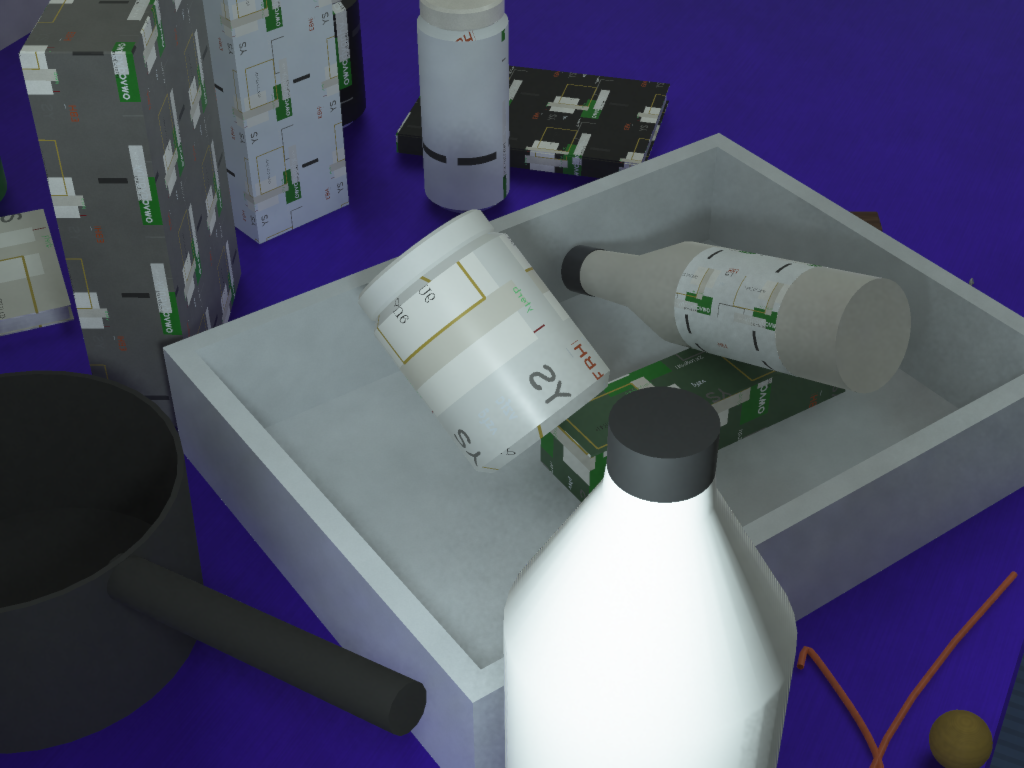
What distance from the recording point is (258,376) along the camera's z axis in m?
0.857

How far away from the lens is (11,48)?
4.166 feet

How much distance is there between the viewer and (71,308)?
98.0cm

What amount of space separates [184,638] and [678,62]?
0.701 metres

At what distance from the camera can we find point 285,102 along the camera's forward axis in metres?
0.992

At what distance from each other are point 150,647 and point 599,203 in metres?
0.404

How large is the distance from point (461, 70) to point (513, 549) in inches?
13.75

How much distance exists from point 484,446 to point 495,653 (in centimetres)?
10.2

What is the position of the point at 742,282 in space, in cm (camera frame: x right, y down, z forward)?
(12.3, -5.4, 81.1)

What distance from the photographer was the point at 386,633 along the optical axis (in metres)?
0.690

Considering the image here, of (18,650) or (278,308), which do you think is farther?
(278,308)

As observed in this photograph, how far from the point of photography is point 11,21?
4.165 ft

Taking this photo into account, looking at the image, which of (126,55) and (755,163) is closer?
(126,55)

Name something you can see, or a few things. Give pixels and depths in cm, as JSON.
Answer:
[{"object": "bottle", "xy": [757, 309], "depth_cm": 79.7}, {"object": "box", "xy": [135, 178], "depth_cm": 78.1}]

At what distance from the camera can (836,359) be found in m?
0.761

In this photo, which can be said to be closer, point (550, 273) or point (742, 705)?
point (742, 705)

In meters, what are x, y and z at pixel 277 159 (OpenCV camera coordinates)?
(-0.156, -0.150, 1.011)

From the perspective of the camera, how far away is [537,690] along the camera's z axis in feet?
1.426
